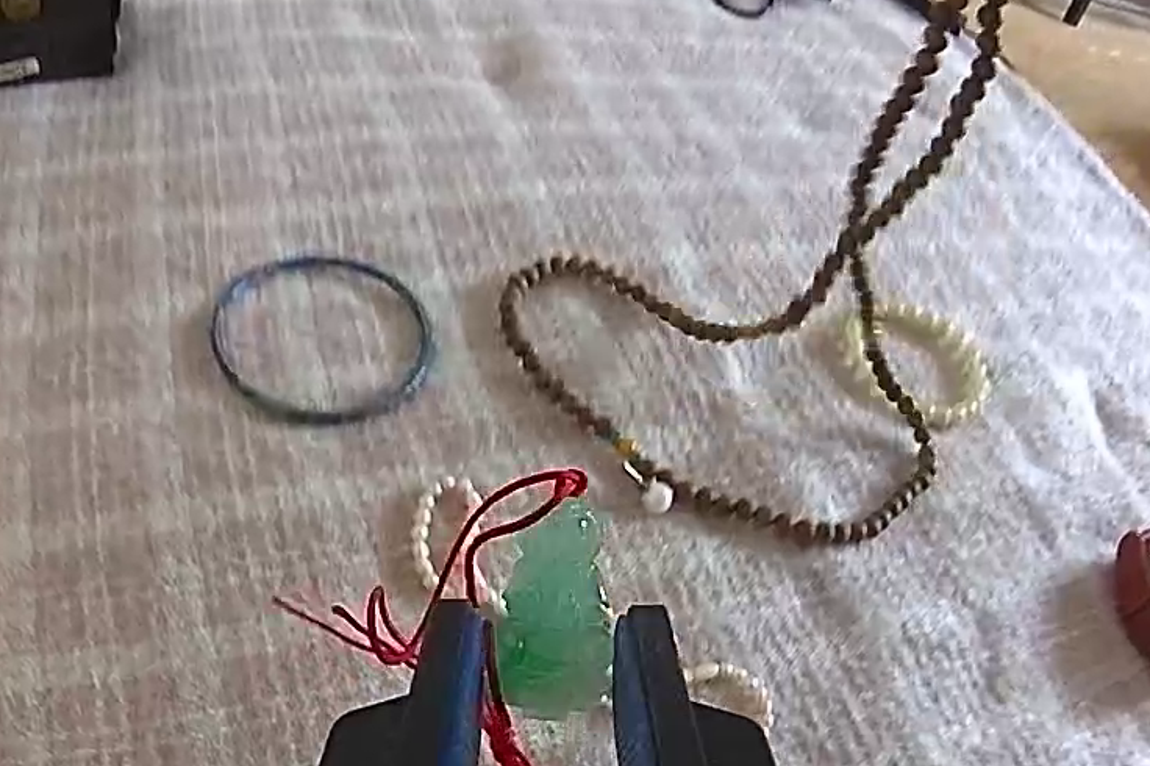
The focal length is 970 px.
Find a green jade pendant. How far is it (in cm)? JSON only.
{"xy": [558, 632], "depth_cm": 11.8}
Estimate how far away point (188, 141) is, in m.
0.347
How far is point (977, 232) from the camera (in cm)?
41.4
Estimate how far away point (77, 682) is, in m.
0.211
